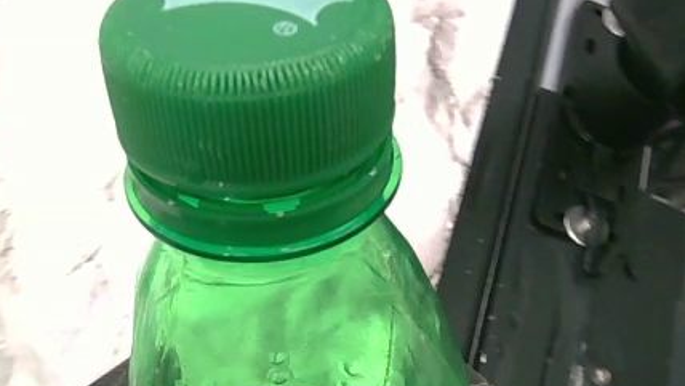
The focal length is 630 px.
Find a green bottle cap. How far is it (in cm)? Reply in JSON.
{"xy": [250, 60], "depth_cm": 5.7}
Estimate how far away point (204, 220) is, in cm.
7.0
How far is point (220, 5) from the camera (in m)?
0.062
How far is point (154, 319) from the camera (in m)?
0.086
